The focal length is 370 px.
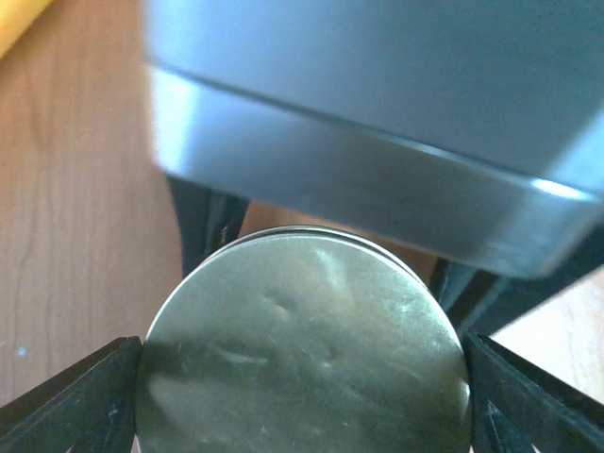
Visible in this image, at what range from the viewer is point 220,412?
89mm

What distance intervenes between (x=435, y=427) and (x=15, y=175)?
19.0 centimetres

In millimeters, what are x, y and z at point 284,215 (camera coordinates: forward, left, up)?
(155, 6, 5)

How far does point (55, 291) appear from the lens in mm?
159

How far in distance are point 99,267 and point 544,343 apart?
0.19 metres

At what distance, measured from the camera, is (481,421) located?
8.4 centimetres

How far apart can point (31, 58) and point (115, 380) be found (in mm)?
160

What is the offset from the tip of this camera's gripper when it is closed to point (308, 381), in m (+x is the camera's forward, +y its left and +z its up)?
(-0.007, -0.002, -0.002)

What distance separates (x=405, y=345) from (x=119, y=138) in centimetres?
14.4

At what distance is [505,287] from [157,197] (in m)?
0.13

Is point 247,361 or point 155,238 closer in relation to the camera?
point 247,361

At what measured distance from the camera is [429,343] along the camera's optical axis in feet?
0.29

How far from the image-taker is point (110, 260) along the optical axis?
15.8 centimetres

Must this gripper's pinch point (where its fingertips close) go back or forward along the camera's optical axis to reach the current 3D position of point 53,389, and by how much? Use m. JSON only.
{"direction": "back", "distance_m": 0.029}

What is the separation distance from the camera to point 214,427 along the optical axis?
0.290 feet

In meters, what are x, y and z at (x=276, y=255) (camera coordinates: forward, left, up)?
(0.091, 0.005, -0.007)

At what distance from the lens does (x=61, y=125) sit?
16.3 centimetres

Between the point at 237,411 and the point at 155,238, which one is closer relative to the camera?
the point at 237,411

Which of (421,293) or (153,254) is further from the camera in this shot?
(153,254)

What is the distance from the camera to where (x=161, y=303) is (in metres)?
0.16

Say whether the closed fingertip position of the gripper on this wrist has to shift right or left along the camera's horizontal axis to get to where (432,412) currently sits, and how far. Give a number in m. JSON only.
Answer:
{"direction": "right", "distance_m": 0.031}

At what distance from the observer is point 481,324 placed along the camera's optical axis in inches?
4.24

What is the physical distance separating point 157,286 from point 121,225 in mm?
31

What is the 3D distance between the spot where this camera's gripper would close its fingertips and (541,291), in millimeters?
66

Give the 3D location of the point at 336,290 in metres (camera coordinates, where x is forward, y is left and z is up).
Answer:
(0.090, -0.009, -0.015)
